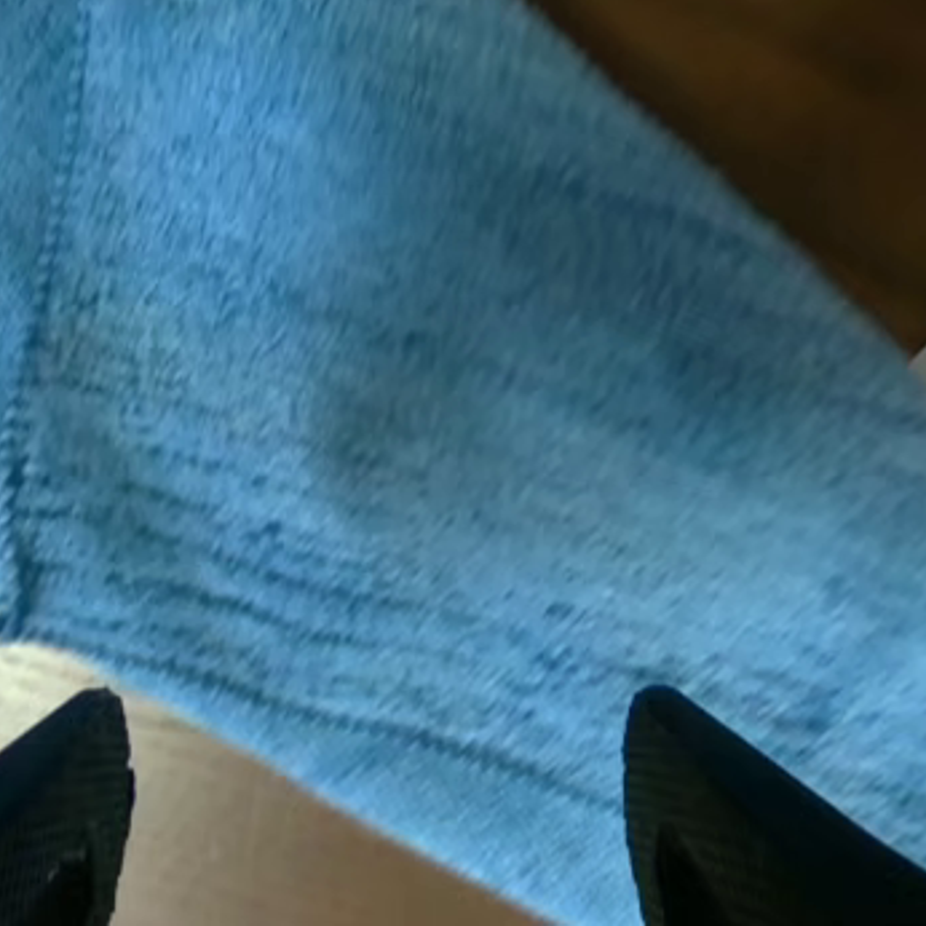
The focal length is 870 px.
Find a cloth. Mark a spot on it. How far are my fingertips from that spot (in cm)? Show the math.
Where the fingertips would meet: at (362, 759), depth: about 9.5 cm
Cloth: at (191, 274), depth: about 14.2 cm
Ahead = object depth - fingertip depth = 14.2 - 9.5 = 4.7 cm
Right of the fingertips: about -2.8 cm
Down from the fingertips: about -6.2 cm
Straight-line distance = sqrt(ahead^2 + right^2 + down^2) = sqrt(4.7^2 + (-2.8)^2 + (-6.2)^2) = 8.3 cm
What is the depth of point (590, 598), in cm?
16.1
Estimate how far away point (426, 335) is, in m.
0.146
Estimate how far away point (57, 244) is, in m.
0.140
